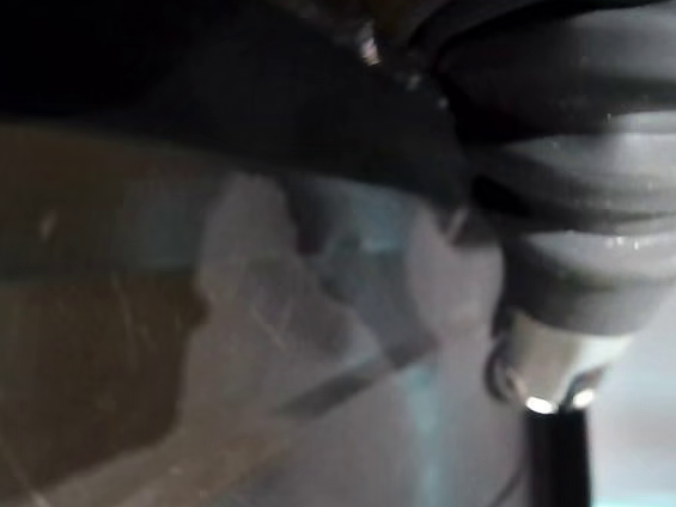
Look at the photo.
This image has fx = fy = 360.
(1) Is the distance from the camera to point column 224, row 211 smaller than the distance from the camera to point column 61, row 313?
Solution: no
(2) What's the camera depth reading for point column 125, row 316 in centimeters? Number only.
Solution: 8.4
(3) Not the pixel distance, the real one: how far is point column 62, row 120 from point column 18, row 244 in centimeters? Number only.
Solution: 2.6
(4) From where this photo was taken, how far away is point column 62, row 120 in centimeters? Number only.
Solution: 7.7
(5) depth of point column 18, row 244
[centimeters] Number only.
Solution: 7.2
